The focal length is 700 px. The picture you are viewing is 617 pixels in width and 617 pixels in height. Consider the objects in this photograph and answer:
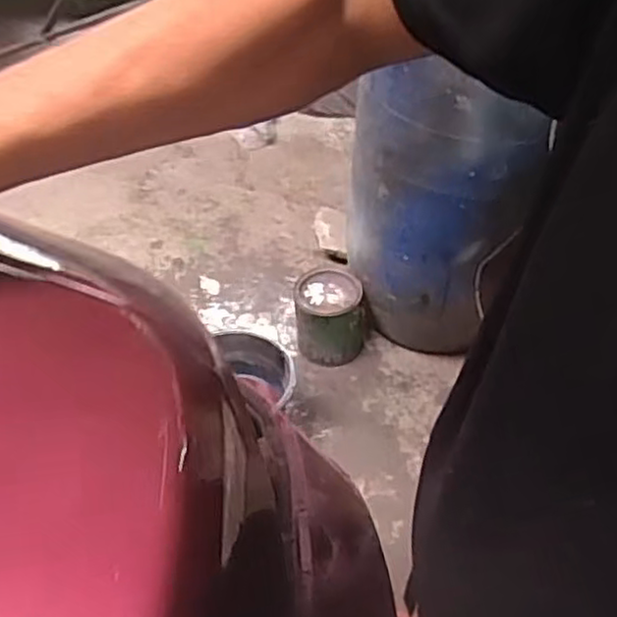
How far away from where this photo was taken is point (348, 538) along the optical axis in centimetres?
68.9

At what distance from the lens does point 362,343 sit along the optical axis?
164.9cm

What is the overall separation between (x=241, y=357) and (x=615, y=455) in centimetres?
128.8

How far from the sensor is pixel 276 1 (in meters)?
0.357

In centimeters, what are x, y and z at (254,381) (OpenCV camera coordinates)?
(-11.7, 16.1, 153.2)

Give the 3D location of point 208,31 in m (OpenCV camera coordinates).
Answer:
(-0.050, -0.138, 0.361)

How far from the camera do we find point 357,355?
5.471ft

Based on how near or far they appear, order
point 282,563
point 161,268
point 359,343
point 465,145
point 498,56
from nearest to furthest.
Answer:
point 498,56 → point 282,563 → point 465,145 → point 359,343 → point 161,268

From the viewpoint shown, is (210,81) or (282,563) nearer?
(210,81)

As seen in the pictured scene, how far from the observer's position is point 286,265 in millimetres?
1937

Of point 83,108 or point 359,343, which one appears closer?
point 83,108

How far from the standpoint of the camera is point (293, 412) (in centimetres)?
162.5

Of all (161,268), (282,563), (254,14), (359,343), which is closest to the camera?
(254,14)

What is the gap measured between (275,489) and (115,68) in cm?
40.8

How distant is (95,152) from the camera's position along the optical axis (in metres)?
0.397

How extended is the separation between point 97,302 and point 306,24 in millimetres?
189

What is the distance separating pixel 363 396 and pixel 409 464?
199 mm

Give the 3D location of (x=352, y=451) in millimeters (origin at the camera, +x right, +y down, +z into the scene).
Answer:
(98, 321, 1550)

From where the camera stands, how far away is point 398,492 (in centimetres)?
148.0

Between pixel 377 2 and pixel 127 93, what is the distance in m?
0.134

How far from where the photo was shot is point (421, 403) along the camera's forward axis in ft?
5.240

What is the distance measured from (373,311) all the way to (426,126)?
1.766ft

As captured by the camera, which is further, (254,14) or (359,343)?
(359,343)
